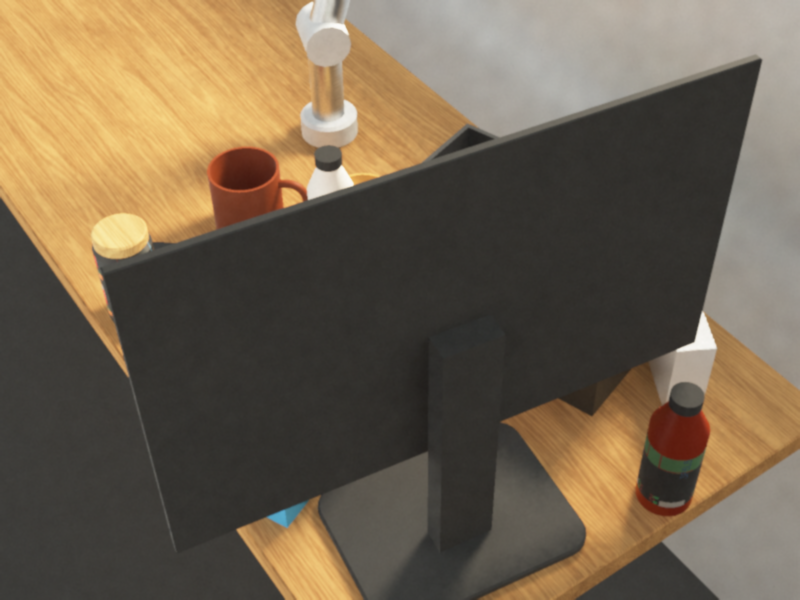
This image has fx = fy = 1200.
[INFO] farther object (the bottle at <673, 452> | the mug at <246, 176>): The mug
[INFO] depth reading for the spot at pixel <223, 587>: 193 centimetres
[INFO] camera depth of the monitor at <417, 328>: 93 centimetres
